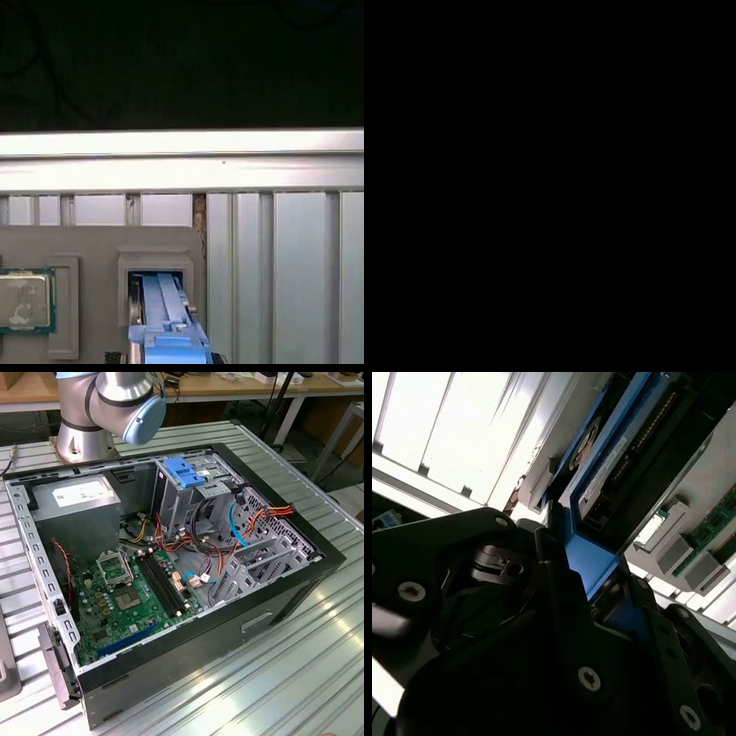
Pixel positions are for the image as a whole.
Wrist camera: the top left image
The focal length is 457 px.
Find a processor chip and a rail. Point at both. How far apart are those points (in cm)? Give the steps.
Processor chip: pixel (23, 299), depth ≈ 25.7 cm
Rail: pixel (132, 160), depth ≈ 27.6 cm
Difference across the image ≈ 10.1 cm
Depth difference = 27.6 - 25.7 = 1.9 cm
Distance = √(difference across the image² + depth difference²) = √(10.1² + 1.9²) = 10.3 cm
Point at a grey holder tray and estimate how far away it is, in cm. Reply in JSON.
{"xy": [92, 246], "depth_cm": 26.8}
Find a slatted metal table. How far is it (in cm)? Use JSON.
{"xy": [340, 299], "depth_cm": 27.6}
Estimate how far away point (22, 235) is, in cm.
26.8
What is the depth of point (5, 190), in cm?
27.7
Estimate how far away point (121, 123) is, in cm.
110.7
